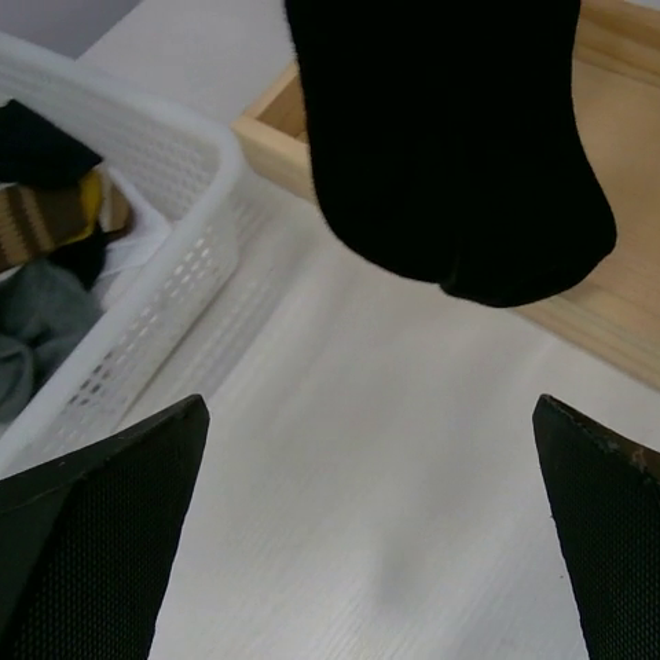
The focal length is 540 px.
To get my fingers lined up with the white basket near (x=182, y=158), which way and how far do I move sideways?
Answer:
The horizontal offset in the image from the tool tip to the white basket is 12.9 cm left.
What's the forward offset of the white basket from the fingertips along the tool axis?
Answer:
Along where the gripper points, the separation between its tips and the white basket is 24.0 cm.
